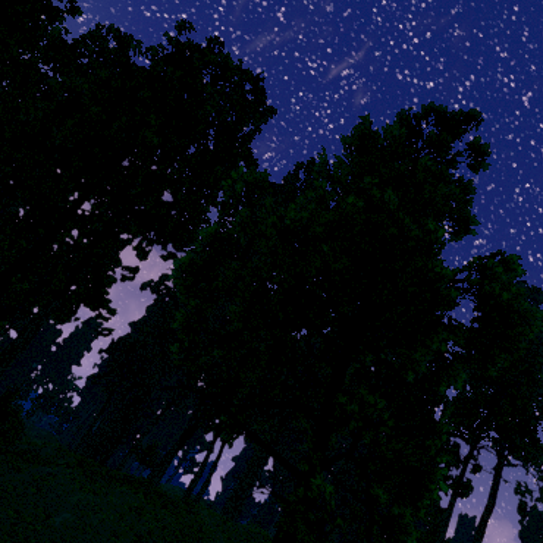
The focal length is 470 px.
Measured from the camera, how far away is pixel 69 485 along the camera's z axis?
1006 inches

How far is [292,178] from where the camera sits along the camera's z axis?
60.3 metres

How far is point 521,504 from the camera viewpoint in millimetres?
67190

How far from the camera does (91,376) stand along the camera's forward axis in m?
64.9

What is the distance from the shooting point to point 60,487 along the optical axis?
984 inches

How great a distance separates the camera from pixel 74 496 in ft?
81.5

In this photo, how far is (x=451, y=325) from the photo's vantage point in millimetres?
10127

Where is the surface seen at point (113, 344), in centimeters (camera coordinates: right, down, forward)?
(-2215, 1002, 7033)

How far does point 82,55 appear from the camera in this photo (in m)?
46.0

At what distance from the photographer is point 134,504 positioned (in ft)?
87.7
